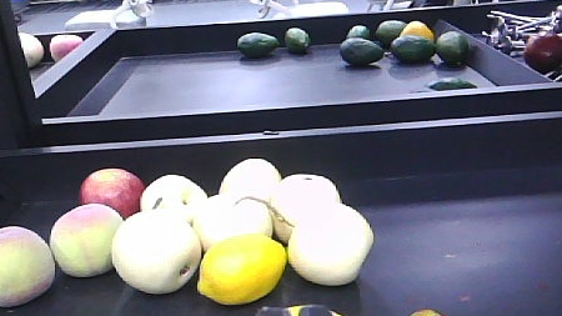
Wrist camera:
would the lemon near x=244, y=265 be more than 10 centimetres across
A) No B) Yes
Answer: A
